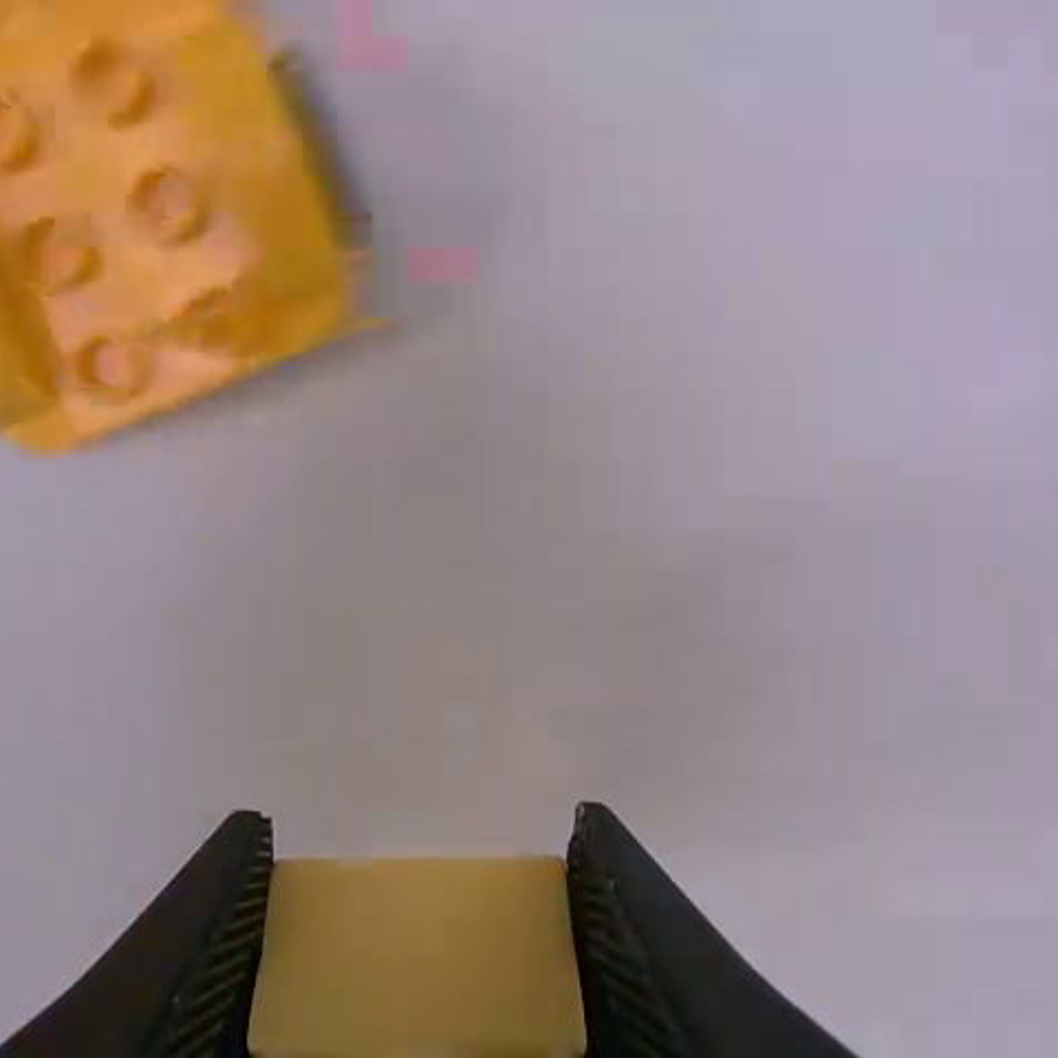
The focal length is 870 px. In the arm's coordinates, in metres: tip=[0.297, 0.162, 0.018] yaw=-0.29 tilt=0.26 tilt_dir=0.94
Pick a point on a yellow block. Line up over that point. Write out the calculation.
Yellow block: at (415, 957)
Where the gripper would land: (416, 856)
Error right in the picture ≈ -0.001 m
Error up in the picture ≈ -0.003 m
Picture right, in the arm's axes = (cos(yaw), sin(yaw)) = (cos(-0.29), sin(-0.29)) = (0.958, -0.286)
Picture up, in the arm's axes = (-sin(yaw), cos(yaw)) = (0.286, 0.958)
Move = error right × picture right + error up × picture up = -0.001 × (0.958, -0.286) + (-0.003) × (0.286, 0.958) = (-0.002, -0.003) m
New position = tip + move = (0.297, 0.162) + (-0.002, -0.003) = (0.295, 0.159) m
Distance to move = √((-0.002)² + (-0.003)²) = 0.004 m
Already lined up (within 0.02 m)? 0.004 < 0.02, so yes
